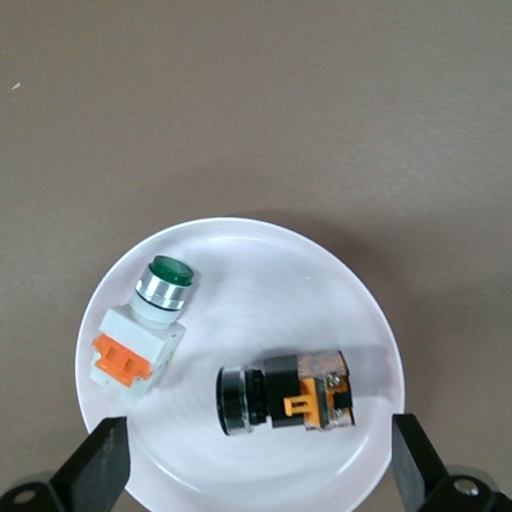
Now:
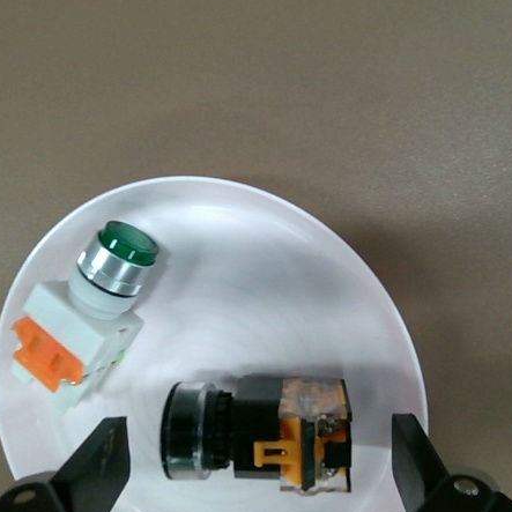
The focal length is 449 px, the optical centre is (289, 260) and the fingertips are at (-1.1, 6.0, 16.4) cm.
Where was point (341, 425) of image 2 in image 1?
[342, 380]
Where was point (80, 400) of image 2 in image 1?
[146, 392]
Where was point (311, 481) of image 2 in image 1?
[326, 421]
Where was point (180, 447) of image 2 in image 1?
[233, 410]
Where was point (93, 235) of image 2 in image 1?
[144, 267]
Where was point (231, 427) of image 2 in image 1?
[266, 391]
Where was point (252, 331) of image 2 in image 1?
[269, 324]
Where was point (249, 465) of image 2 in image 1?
[282, 415]
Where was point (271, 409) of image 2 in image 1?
[292, 375]
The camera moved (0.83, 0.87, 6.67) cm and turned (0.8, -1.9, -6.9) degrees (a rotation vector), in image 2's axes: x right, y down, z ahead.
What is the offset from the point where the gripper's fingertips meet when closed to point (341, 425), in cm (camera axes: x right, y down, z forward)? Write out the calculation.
Same point in image 1: (342, 380)
Lens distortion: small
Corrected for the turn = (342, 380) rotated by (-0.8, 1.9, 6.9) degrees = (342, 394)
Shift in y = 394 − 425 = -31 px
Pixels from centre = 394 − 260 = 134 px
Depth = (focal length × move down − pixels from centre × move ahead) / shift = (449 × 0.87 − 134 × 6.67) / (-31) = (390.63 − 893.78) / (-31) = -503.15 / (-31) = 16.2 cm
Right of the camera = (x − centre x) × depth / focal length = (341 − 289) × 16.2 / 449 = 1.9 cm
Down from the camera = (y − centre y) × depth / focal length = (425 − 260) × 16.2 / 449 = 6.0 cm
From the fingertips = (right, down, depth) − fingertips = (1.9, 6.0, 16.2) − (-1.1, 6.0, 16.4) = (3.0, 0.0, -0.2) cm
Between the fingers? maybe
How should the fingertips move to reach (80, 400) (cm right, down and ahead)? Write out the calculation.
Same point in image 1: (146, 392)
Lens distortion: small
Corrected for the turn = (146, 392) rotated by (-0.8, 1.9, 6.9) degrees = (147, 380)
Shift in x = 147 − 80 = 67 px
Pixels from centre = 147 − 289 = -142 px
Depth = (focal length × move right − pixels from centre × move ahead) / shift = (449 × 0.83 − (-142) × 6.67) / 67 = (372.67 − (-947.14)) / 67 = 1319.81 / 67 = 19.7 cm
Right of the camera = (x − centre x) × depth / focal length = (80 − 289) × 19.7 / 449 = -9.2 cm
Down from the camera = (y − centre y) × depth / focal length = (400 − 260) × 19.7 / 449 = 6.1 cm
From the fingertips = (right, down, depth) − fingertips = (-9.2, 6.1, 19.7) − (-1.1, 6.0, 16.4) = (-8.1, 0.1, 3.3) cm
Between the fingers? no
